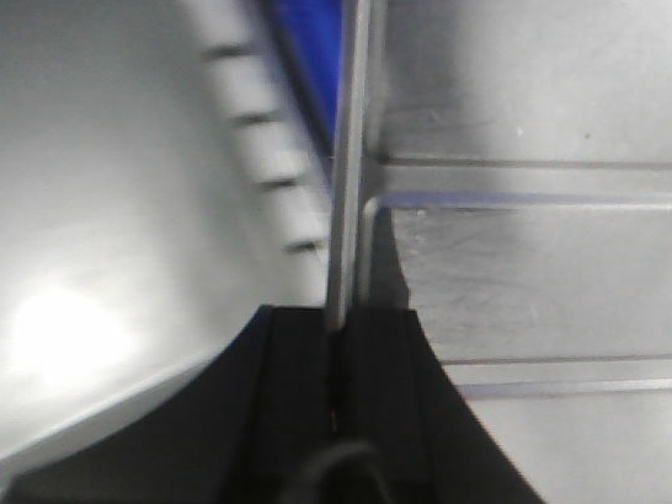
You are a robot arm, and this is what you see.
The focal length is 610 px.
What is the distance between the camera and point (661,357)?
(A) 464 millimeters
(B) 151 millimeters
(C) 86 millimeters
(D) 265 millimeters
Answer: (B) 151 millimeters
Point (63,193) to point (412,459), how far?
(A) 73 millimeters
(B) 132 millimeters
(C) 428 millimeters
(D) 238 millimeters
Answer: (D) 238 millimeters
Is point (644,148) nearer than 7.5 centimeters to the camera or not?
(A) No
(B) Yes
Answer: (A) No
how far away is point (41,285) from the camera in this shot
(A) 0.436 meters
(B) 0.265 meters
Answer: (B) 0.265 meters
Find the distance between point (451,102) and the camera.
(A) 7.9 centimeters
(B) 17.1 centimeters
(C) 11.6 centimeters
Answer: (C) 11.6 centimeters
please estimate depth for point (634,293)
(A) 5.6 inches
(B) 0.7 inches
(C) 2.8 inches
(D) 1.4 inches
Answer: (A) 5.6 inches
